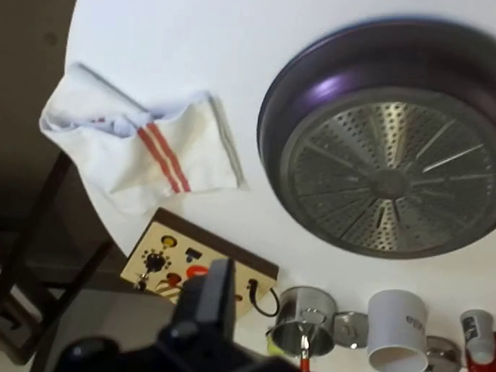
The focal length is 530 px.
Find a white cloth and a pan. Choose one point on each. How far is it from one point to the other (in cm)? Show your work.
White cloth: pixel (147, 155), depth ≈ 61.9 cm
Pan: pixel (407, 136), depth ≈ 50.7 cm
Difference in the image plane ≈ 27.6 cm
Depth difference = 61.9 - 50.7 = 11.2 cm
Distance = sqrt(difference in the image plane^2 + depth difference^2) = sqrt(27.6^2 + 11.2^2) = 29.8 cm
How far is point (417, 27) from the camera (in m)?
0.482
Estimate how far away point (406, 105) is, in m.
0.483
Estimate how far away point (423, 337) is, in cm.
74.4
